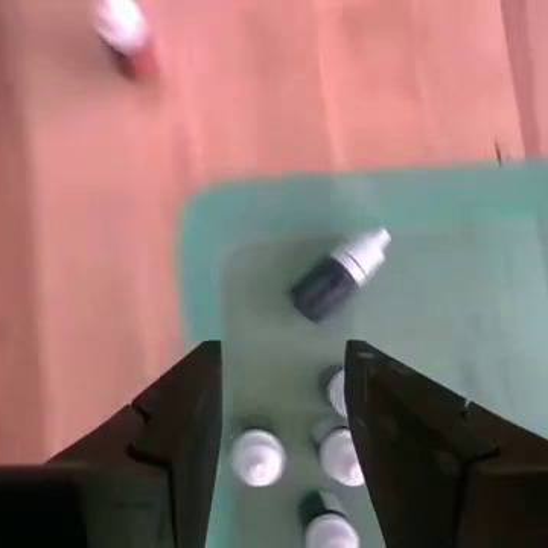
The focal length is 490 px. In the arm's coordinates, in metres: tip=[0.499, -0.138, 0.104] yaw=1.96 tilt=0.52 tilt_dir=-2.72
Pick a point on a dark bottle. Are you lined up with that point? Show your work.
Dark bottle: pixel (337, 274)
Where the gripper would land: (269, 358)
Offset right in the picture ≈ 0.028 m
Offset up in the picture ≈ 0.034 m
Picture right, in the arm's axes = (cos(yaw), sin(yaw)) = (cos(1.96), sin(1.96)) = (-0.379, 0.925)
Picture up, in the arm's axes = (-sin(yaw), cos(yaw)) = (-0.925, -0.379)
Move = offset right * picture right + offset up * picture up = 0.028 * (-0.379, 0.925) + 0.034 * (-0.925, -0.379) = (-0.042, 0.013) m
Target = tip + move = (0.499, -0.138) + (-0.042, 0.013) = (0.457, -0.125) m
Distance to move = sqrt((-0.042)^2 + 0.013^2) = 0.044 m
Lined up (within 0.02 m)? 0.044 >= 0.02, so no
